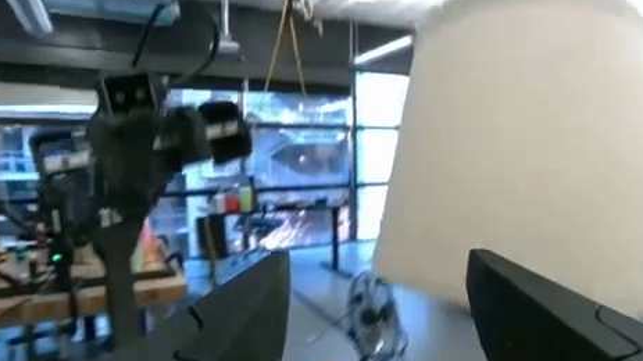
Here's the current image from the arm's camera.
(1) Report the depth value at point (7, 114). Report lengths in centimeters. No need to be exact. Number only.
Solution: 390
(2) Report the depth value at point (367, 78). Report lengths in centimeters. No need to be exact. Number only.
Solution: 519
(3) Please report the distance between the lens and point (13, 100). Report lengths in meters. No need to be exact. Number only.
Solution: 3.91
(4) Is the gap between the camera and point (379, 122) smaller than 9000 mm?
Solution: Yes
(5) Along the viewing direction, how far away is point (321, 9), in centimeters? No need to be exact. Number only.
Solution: 471
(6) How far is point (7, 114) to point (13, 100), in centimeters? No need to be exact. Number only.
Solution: 12
